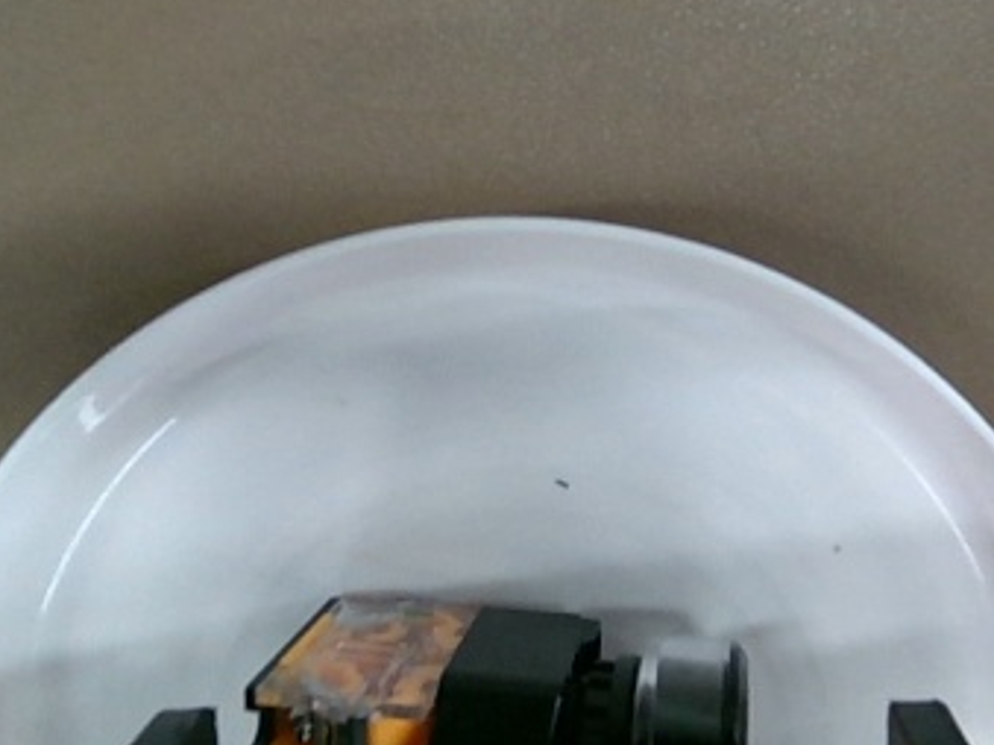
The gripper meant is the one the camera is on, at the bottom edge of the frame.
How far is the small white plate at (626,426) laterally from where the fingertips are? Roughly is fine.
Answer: 1 cm right
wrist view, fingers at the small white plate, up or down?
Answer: Up
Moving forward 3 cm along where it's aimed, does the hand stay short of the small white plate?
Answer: No
